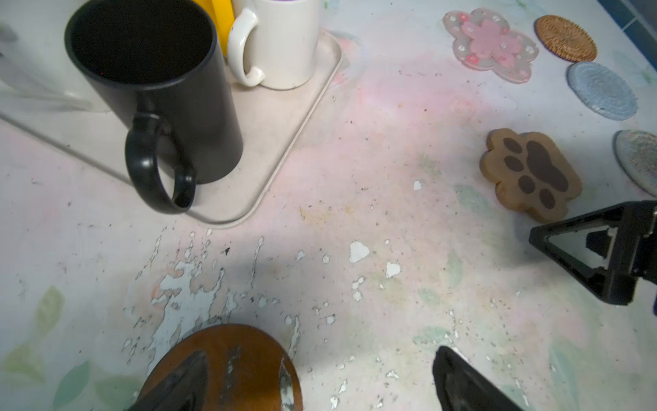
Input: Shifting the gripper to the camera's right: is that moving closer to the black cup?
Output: No
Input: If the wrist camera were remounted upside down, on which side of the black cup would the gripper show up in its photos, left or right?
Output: Left
